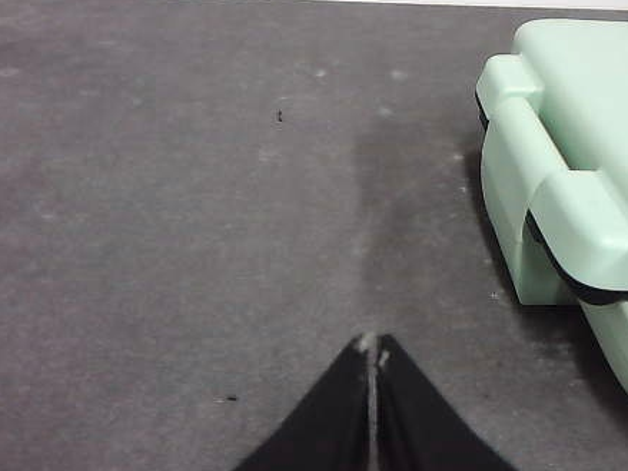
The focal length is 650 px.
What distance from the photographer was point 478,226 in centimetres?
35.0

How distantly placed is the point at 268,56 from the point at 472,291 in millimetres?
317

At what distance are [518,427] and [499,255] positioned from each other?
4.17 inches

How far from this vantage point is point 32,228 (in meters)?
0.347

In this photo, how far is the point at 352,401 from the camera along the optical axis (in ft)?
0.313

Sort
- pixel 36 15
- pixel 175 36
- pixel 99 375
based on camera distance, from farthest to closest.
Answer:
pixel 36 15, pixel 175 36, pixel 99 375

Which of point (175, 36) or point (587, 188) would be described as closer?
point (587, 188)

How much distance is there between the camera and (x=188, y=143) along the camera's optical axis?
421mm

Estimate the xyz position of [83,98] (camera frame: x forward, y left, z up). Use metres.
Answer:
(0.472, 0.161, 0.097)

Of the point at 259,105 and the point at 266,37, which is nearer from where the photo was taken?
the point at 259,105

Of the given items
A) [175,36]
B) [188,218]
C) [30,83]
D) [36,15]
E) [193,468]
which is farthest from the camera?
[36,15]

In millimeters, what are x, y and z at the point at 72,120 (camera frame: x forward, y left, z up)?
(442, 158, 76)

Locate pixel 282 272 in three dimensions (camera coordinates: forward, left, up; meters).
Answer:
(0.318, 0.015, -0.018)

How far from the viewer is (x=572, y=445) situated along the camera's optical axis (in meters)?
0.239

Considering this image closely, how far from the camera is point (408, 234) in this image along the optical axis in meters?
0.345

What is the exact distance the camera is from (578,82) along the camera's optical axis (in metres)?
0.298

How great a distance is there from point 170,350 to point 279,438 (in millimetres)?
201

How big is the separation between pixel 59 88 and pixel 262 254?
24.9cm

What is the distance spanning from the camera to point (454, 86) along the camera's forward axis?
0.500 meters

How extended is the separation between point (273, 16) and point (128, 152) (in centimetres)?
28.2

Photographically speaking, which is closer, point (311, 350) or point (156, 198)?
point (311, 350)

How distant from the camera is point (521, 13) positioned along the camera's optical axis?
2.164ft

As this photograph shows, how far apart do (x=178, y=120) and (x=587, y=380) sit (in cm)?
30.7
